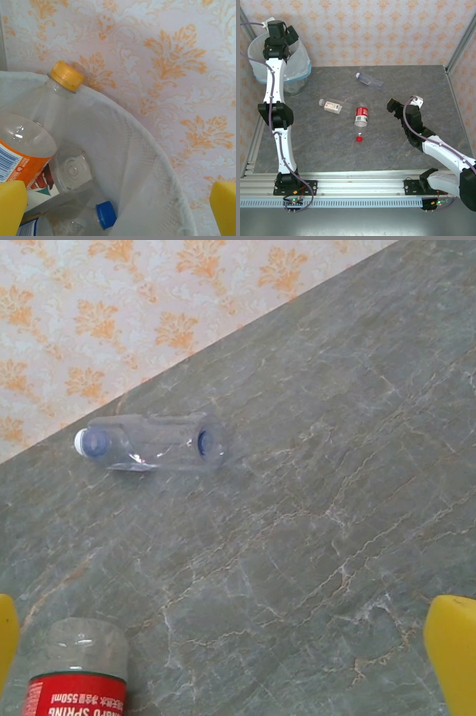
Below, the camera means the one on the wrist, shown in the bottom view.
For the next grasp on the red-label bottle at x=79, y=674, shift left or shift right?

Going by the photo, left.

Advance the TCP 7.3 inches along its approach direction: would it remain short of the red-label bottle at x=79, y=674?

No.

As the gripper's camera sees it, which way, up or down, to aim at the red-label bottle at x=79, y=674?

Move down in the image.

